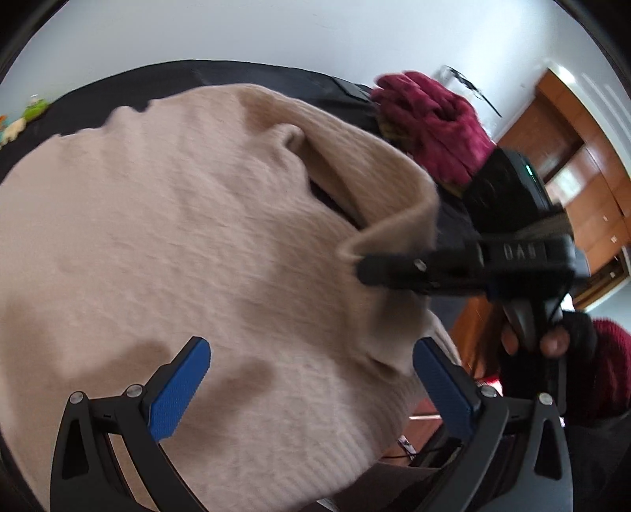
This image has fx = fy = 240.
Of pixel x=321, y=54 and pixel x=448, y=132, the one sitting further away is pixel x=321, y=54.
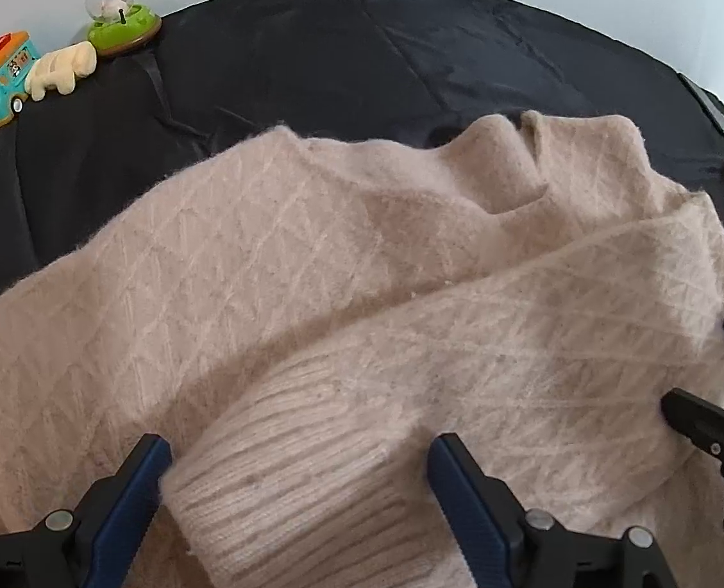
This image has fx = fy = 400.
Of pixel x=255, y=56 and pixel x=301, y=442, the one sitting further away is pixel x=255, y=56.
